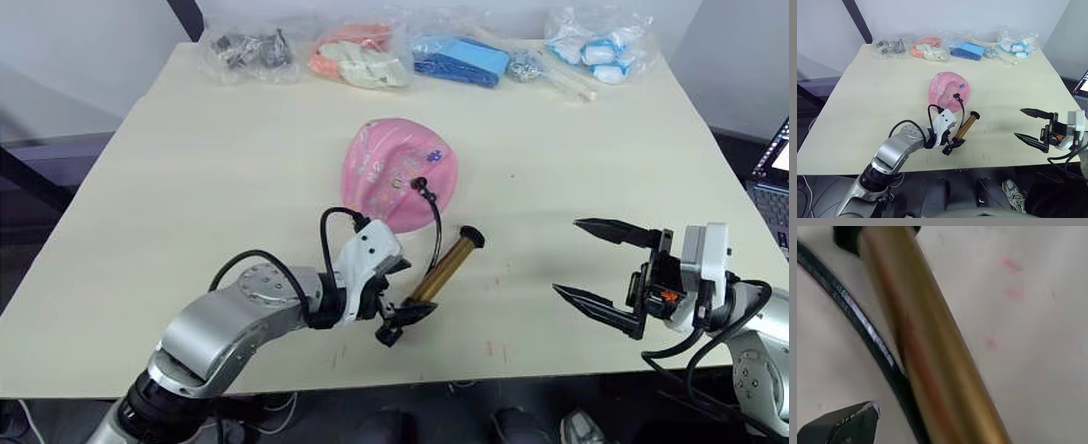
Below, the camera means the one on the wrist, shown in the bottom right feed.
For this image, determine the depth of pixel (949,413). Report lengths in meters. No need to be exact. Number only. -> 0.12
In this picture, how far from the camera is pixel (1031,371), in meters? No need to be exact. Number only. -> 0.17
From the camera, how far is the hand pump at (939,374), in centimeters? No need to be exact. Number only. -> 13
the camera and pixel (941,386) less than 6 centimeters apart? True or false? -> False.
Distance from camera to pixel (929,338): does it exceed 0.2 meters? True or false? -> False.
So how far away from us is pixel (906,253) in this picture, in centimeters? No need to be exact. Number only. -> 15
